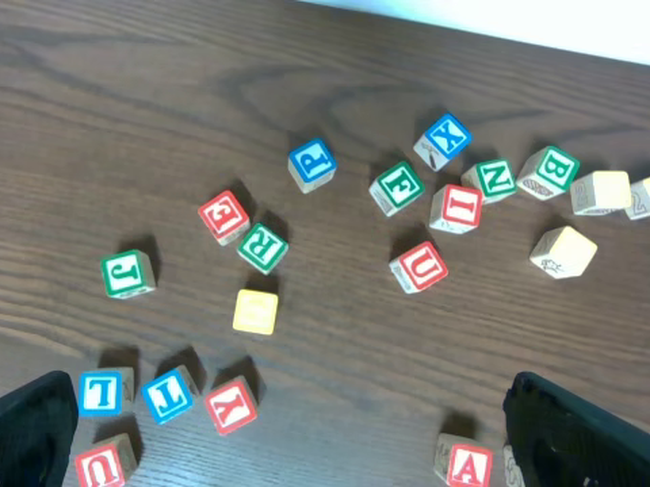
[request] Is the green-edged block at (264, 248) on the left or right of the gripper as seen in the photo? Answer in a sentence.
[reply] The side of the gripper that the green-edged block at (264, 248) is on is the left.
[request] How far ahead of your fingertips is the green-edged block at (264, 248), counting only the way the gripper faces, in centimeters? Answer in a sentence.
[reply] Counting only the direction the gripper points, the green-edged block at (264, 248) is ahead of the jaw tips by 23.2cm.
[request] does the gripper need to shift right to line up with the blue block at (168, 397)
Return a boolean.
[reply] false
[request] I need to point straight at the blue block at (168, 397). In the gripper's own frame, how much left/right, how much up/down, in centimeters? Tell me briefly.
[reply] The gripper should go 8.7cm left and 16.9cm down.
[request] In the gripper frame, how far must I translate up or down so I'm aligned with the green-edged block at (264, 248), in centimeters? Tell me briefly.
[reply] Move 8.0cm down.
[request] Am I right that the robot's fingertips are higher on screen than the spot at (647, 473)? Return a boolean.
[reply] True.
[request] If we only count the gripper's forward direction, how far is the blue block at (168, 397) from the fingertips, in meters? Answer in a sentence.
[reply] To be level with the blue block at (168, 397), the gripper must still advance 0.167m.
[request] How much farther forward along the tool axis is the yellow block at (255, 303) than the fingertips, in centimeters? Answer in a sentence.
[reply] The gripper's remaining advance to be level with the yellow block at (255, 303) is 20.7cm.
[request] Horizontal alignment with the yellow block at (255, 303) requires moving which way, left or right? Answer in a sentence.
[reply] Aligning the TCP with the yellow block at (255, 303) requires a shift to the left.
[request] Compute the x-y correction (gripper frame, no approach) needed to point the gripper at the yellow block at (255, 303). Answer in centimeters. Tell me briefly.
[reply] Move 2.4cm left and 11.5cm down.
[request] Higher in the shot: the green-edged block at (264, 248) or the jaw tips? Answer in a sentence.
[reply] The green-edged block at (264, 248) is higher in the shot.
